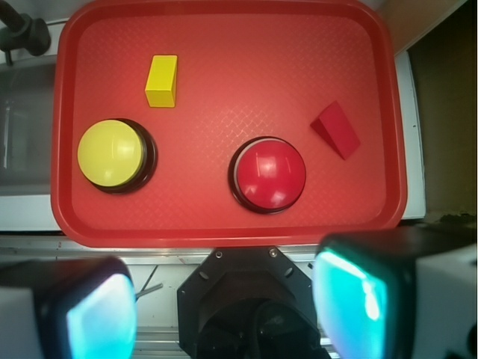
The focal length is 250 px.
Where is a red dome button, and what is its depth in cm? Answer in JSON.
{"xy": [269, 173], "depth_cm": 26.3}
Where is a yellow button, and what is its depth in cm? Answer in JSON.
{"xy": [110, 154], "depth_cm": 24.8}
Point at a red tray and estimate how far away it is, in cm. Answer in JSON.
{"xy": [224, 37], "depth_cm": 30.3}
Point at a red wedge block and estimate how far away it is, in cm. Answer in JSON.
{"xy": [336, 128], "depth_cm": 29.0}
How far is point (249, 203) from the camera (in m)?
0.271
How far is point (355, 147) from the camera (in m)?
0.297
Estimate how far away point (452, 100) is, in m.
0.259
